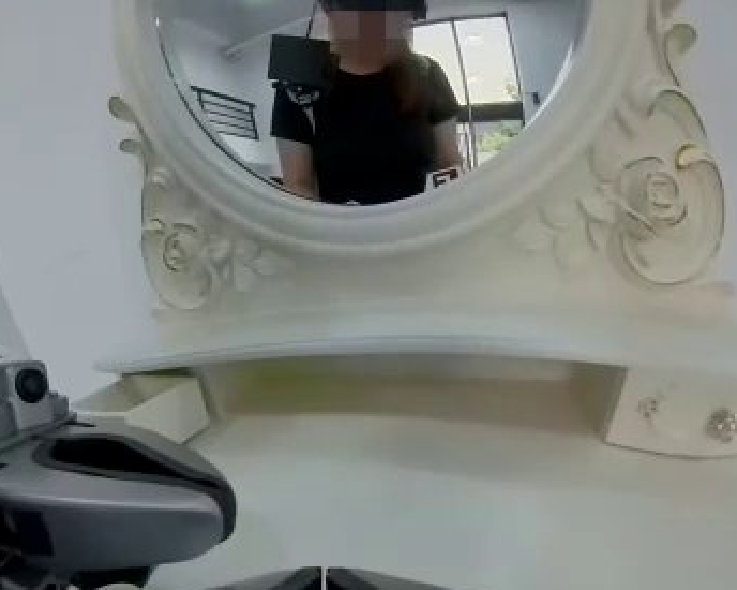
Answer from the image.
Of point (211, 524) and point (153, 325), the one with the larger depth is point (153, 325).
From the viewpoint of this photo, point (590, 513) is 6.3 inches away.
The z-distance from the camera to point (493, 224) is 12.2 inches.
The camera depth at point (260, 310) is 15.7 inches.
Straight-line distance, point (534, 443) to point (153, 325): 20.9 inches.
